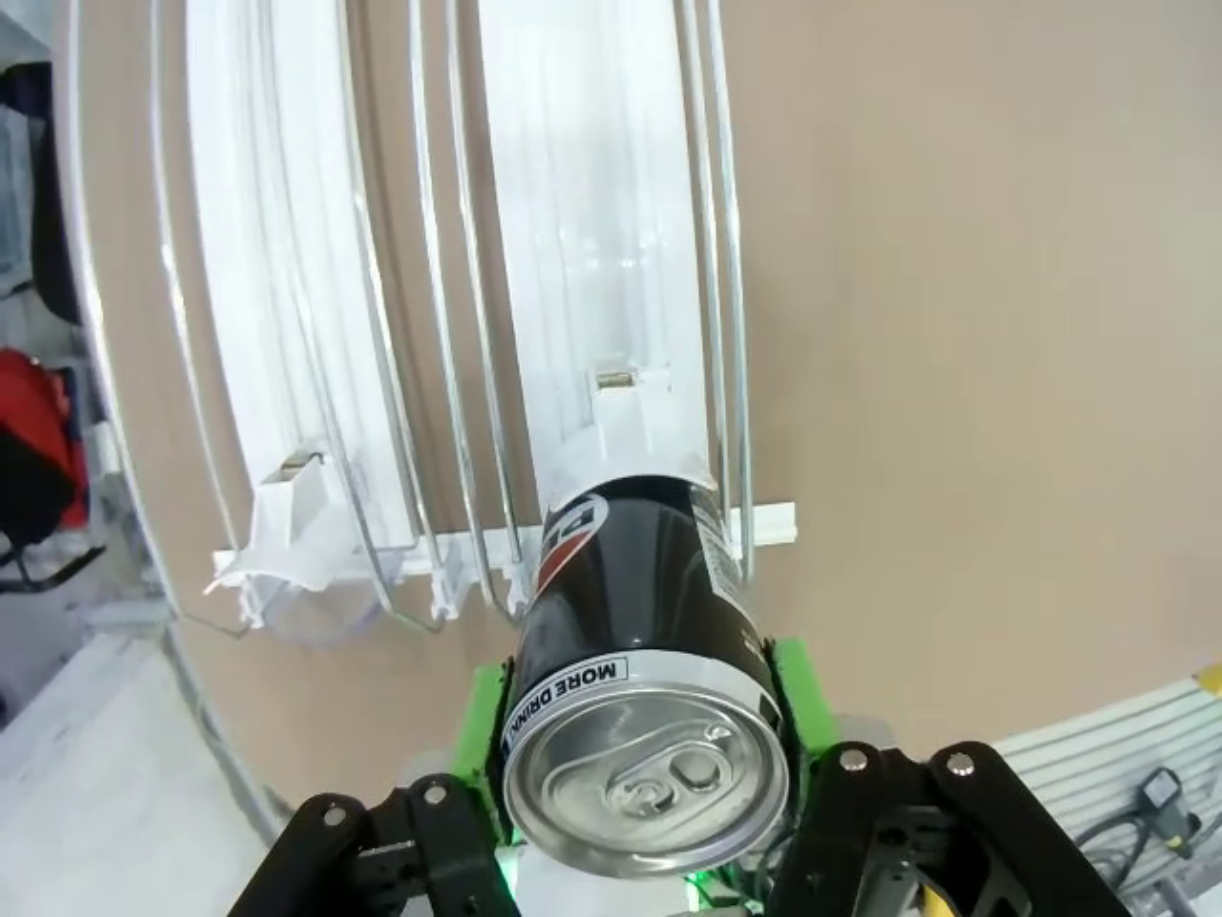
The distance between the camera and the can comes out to 11 cm.
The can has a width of 5 cm.
